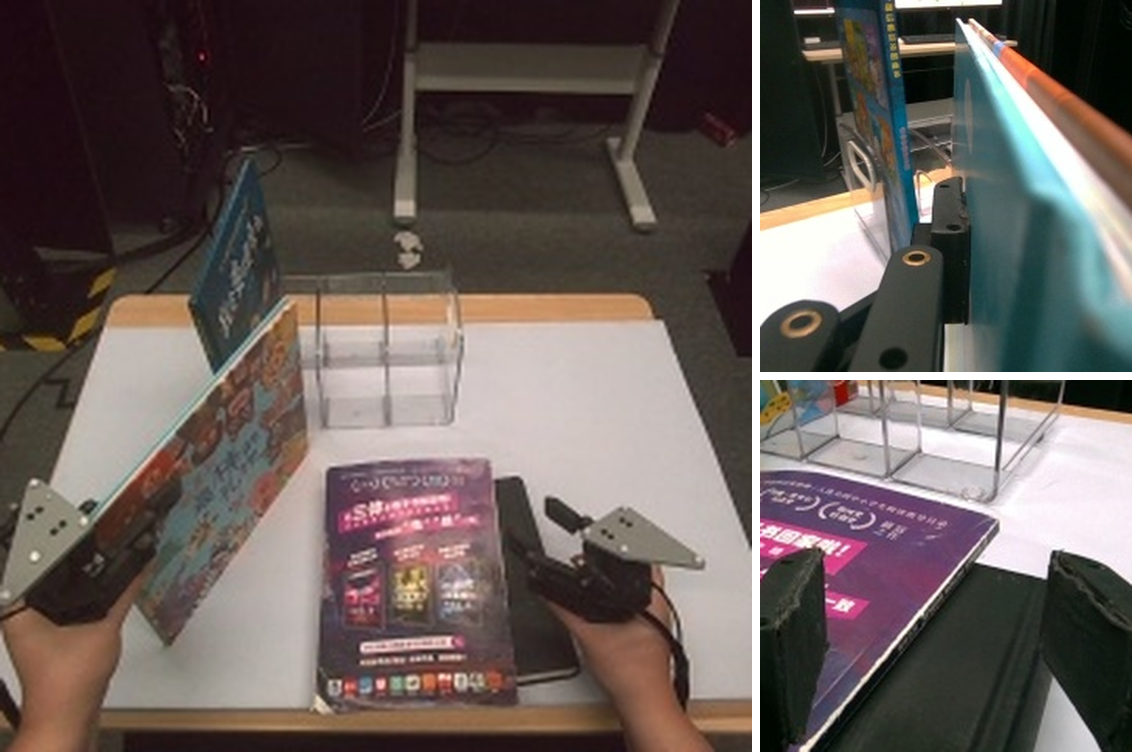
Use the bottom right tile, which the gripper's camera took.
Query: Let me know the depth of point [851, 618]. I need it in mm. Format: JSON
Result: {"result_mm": 158}
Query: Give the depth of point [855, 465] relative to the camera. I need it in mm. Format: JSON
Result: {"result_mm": 345}
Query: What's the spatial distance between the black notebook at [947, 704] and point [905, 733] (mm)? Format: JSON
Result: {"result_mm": 16}
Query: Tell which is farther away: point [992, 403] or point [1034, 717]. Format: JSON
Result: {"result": "point [992, 403]"}
